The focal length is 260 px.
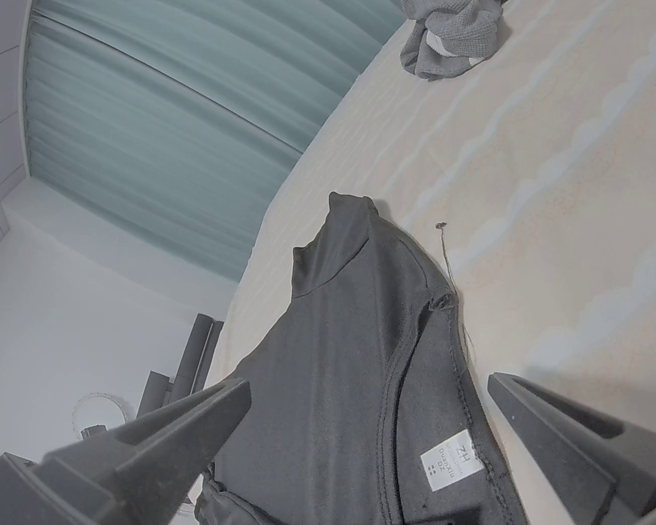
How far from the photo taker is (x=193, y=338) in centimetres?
213.8

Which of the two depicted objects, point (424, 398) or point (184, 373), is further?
point (184, 373)

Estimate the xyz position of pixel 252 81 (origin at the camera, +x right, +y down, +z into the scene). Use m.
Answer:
(-0.453, -1.007, 1.277)

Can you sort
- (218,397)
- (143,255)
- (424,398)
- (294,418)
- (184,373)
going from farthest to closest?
(143,255) > (184,373) > (294,418) > (424,398) > (218,397)

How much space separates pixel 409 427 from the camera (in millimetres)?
127

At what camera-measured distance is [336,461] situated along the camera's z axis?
16.1 cm

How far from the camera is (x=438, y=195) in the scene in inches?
7.47

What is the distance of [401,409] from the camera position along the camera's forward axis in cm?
13.8

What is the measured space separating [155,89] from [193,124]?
345 millimetres

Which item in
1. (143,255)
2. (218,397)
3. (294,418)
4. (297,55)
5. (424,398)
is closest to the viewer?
(218,397)

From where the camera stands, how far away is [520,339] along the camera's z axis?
97 millimetres

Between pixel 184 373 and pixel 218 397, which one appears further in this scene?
pixel 184 373

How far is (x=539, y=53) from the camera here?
5.19 inches

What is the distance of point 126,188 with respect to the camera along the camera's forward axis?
1901 millimetres

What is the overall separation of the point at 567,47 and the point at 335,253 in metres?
0.298

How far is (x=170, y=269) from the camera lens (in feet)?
7.651

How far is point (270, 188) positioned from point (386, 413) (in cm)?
186.4

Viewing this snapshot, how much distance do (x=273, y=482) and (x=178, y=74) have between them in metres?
1.880

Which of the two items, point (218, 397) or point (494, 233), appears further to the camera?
point (494, 233)

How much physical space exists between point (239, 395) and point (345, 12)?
154.9cm

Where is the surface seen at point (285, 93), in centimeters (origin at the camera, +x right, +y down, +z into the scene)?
(-26.5, -94.2, 131.4)

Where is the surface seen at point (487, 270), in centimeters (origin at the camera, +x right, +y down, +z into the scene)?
(8.7, 0.5, 12.7)

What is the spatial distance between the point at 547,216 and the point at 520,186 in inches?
1.16
